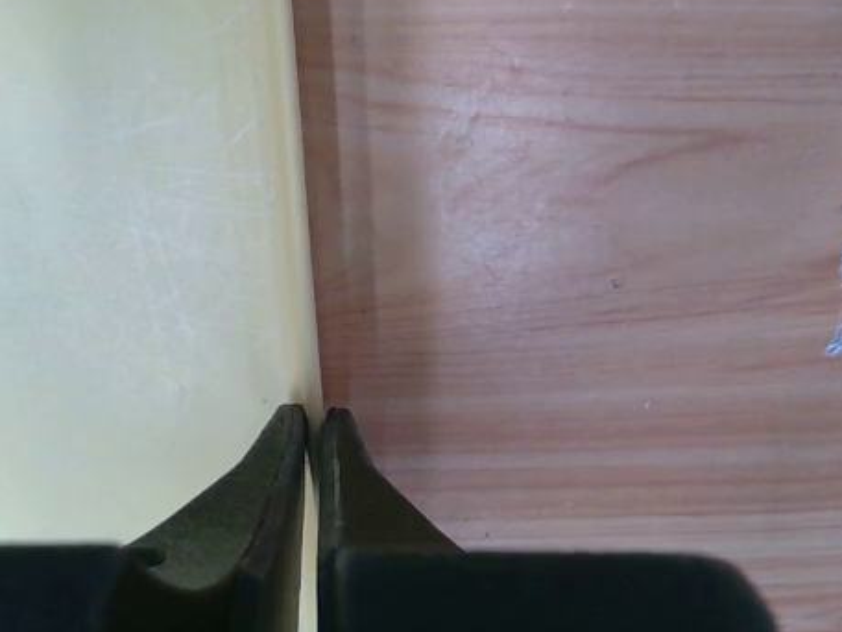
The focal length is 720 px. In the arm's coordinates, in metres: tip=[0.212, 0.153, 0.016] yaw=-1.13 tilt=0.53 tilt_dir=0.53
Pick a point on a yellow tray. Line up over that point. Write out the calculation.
Yellow tray: at (39, 318)
Where the gripper would land: (318, 415)
Gap right in the picture ≈ -0.058 m
Gap up in the picture ≈ 0.022 m
Picture right, in the arm's axes = (cos(yaw), sin(yaw)) = (cos(-1.13), sin(-1.13)) = (0.427, -0.904)
Picture up, in the arm's axes = (-sin(yaw), cos(yaw)) = (0.904, 0.427)
Move = gap right × picture right + gap up × picture up = -0.058 × (0.427, -0.904) + 0.022 × (0.904, 0.427) = (-0.005, 0.062) m
Goal = tip + move = (0.212, 0.153) + (-0.005, 0.062) = (0.207, 0.215) m
Length of the move = √((-0.005)² + 0.062²) = 0.062 m
Lined up to begin with (within 0.02 m)? 0.062 ≥ 0.02, so no
